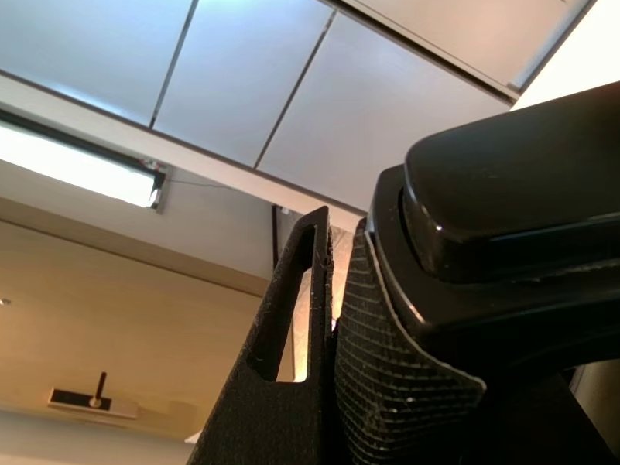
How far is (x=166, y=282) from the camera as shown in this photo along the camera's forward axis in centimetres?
299.7

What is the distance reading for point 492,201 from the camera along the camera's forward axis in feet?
0.196

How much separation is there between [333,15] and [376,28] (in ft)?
0.486

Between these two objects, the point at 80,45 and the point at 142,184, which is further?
the point at 142,184

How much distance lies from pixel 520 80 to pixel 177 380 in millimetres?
2083

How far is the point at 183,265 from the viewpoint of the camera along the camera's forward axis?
3149 mm

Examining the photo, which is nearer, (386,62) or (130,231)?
(386,62)

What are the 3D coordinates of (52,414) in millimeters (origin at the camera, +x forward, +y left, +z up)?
(2142, 1094, -776)

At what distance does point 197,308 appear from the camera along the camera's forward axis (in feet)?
9.672

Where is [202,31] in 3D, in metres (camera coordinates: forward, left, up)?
(1.490, 0.308, 0.582)

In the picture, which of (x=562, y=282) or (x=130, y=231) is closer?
(x=562, y=282)

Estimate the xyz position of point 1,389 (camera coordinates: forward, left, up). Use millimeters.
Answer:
(2131, 1298, -664)

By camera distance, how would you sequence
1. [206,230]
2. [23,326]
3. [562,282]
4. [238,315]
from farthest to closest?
[206,230], [238,315], [23,326], [562,282]

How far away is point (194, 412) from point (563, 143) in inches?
103.82

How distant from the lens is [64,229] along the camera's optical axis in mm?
2933

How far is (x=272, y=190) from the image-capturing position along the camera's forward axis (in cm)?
191.3

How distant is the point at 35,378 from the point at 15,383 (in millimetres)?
75

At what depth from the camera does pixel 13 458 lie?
198.5 centimetres

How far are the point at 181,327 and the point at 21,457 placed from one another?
38.92 inches

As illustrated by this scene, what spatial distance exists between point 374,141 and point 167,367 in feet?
5.242

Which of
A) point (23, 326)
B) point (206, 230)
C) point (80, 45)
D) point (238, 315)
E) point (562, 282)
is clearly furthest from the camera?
point (206, 230)

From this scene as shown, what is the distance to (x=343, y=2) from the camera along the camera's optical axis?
5.008ft

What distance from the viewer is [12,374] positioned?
219.6cm
